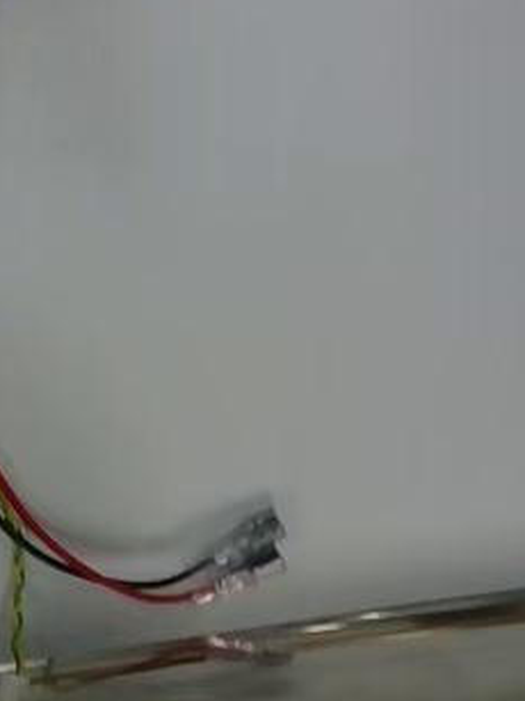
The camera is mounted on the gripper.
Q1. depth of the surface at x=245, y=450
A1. 193 millimeters

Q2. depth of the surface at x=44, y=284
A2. 180 millimeters

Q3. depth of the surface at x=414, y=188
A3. 181 millimeters

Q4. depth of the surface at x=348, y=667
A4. 195 millimeters

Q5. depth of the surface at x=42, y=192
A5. 176 millimeters

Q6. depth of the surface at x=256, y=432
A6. 192 millimeters

